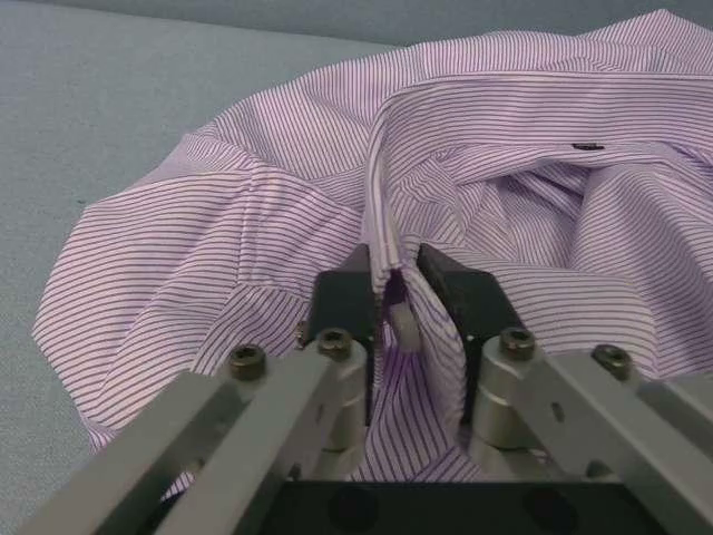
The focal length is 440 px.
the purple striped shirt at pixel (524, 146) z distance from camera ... 22.6 cm
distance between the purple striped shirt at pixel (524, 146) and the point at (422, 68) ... 6.5 cm
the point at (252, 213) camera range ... 18.1 cm
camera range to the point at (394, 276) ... 14.4 cm
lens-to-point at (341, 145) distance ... 21.9 cm
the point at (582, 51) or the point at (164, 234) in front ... the point at (164, 234)
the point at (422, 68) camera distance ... 22.1 cm
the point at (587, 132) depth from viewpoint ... 22.4 cm
